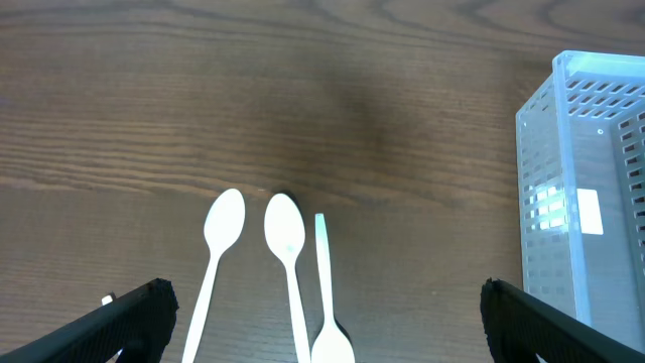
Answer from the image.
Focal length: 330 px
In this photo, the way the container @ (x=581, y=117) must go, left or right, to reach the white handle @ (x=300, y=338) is left.
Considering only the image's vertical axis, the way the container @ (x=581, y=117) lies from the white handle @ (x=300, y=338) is up.
